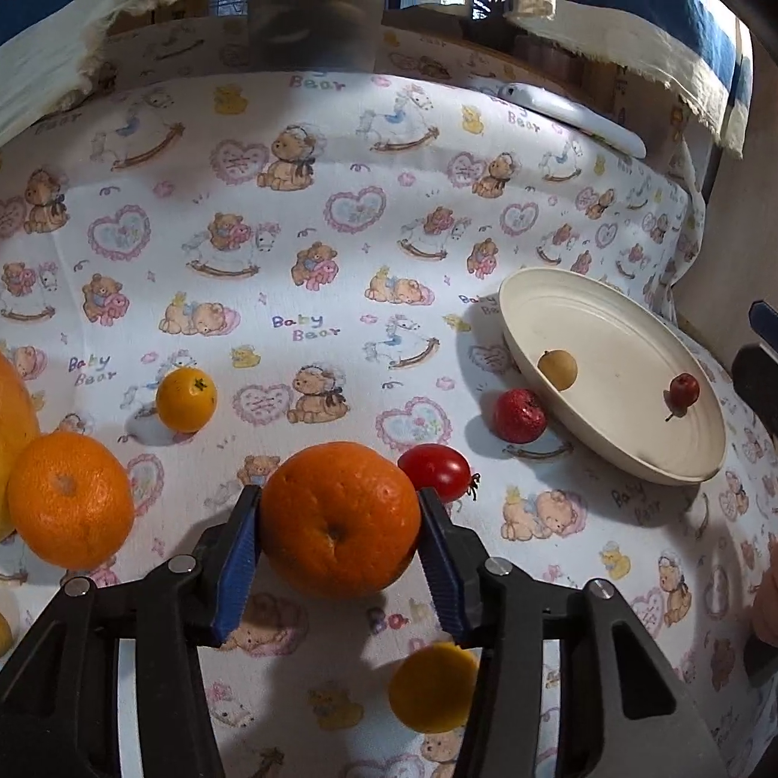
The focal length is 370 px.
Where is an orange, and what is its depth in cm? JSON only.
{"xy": [339, 518], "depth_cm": 9.4}
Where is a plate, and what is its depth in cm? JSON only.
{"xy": [637, 443], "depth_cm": 15.8}
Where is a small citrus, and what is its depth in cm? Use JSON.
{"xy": [187, 398], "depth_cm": 14.2}
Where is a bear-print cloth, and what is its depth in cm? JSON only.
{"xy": [278, 300], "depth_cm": 21.9}
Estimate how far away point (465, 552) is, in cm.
8.0
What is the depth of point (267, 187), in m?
0.165
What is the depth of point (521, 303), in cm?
22.0
